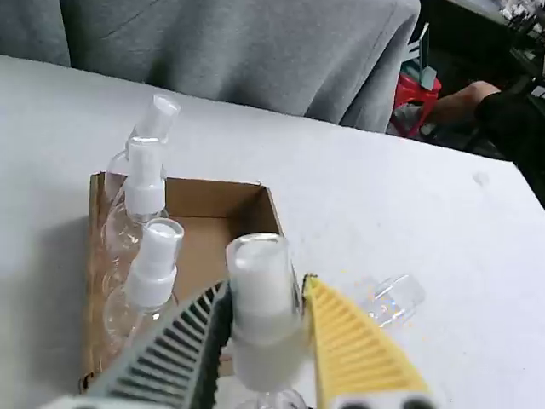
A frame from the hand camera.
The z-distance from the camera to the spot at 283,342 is twelve centimetres.
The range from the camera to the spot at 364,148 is forty-eight centimetres.
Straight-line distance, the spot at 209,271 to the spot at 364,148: twenty-seven centimetres.
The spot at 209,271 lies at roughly thirty-one centimetres from the camera.
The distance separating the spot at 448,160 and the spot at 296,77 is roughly twenty-five centimetres.
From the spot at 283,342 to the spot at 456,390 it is thirty-one centimetres.
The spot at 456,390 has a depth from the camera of thirty-five centimetres.
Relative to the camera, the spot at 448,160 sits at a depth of fifty-four centimetres.
